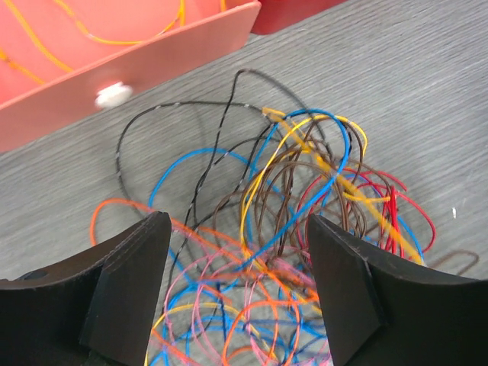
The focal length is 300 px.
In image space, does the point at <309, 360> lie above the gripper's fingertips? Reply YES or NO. NO
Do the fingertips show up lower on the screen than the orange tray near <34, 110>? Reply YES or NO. YES
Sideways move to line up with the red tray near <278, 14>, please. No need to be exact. Right: 1 in
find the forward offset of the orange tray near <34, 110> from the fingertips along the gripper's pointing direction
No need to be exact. About 2 in
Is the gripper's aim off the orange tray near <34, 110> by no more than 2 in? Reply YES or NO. NO
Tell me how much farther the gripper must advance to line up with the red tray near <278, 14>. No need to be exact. About 5 in
